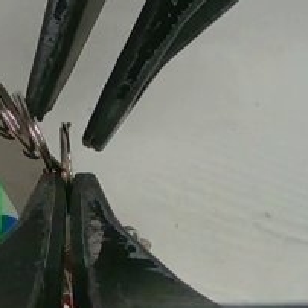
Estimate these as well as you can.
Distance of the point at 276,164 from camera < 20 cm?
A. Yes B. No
B. No
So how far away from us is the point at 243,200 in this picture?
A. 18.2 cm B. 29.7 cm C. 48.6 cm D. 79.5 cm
B. 29.7 cm
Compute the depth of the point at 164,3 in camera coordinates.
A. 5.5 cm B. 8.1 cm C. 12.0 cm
C. 12.0 cm
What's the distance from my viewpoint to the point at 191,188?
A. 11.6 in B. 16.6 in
A. 11.6 in
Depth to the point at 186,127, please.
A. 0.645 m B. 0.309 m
B. 0.309 m
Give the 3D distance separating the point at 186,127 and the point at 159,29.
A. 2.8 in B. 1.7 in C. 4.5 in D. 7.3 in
D. 7.3 in
